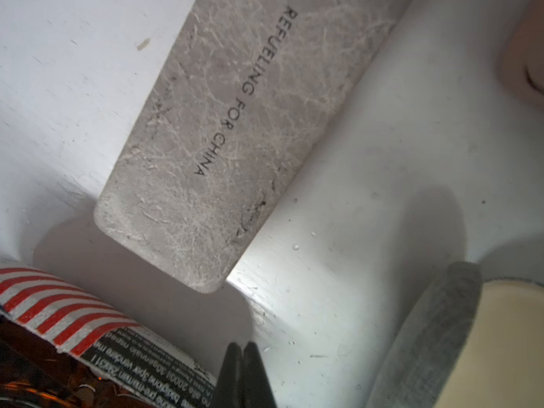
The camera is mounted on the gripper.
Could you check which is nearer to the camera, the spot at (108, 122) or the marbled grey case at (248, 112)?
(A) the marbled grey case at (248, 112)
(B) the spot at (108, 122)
(A) the marbled grey case at (248, 112)
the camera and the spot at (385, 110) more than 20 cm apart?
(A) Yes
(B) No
(B) No
